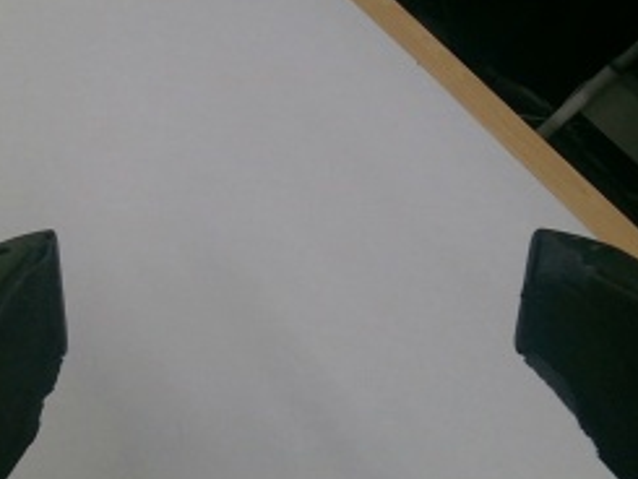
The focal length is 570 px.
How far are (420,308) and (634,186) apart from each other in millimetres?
1896

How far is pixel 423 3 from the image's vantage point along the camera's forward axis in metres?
1.99

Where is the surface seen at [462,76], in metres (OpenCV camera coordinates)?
(0.117, -0.136, 0.488)

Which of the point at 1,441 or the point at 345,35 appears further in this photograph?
the point at 345,35

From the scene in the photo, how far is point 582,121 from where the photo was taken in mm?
1684

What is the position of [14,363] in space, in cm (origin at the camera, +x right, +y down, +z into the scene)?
(-4.1, 1.7, 7.1)

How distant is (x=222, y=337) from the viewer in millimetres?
218

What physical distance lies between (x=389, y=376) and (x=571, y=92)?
160.1cm

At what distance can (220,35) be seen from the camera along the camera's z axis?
1.079 feet

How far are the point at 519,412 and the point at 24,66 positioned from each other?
27.8cm

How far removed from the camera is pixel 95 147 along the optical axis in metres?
0.24

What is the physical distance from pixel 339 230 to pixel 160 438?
0.451ft

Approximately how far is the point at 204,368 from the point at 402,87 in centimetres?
25.8

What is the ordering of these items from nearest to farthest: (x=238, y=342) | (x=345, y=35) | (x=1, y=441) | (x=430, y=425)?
(x=1, y=441) → (x=238, y=342) → (x=430, y=425) → (x=345, y=35)

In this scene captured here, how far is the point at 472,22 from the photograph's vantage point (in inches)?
73.00

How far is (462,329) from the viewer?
287 millimetres

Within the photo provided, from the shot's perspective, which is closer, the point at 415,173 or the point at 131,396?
the point at 131,396

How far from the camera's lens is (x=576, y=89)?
5.322ft

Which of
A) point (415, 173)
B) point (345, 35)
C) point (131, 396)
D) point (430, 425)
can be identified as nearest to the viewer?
point (131, 396)

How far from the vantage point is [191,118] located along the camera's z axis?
277 millimetres

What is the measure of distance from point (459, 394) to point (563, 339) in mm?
182

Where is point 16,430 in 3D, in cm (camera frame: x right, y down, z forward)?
(-4.1, 2.6, 7.2)

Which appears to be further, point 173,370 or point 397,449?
point 397,449
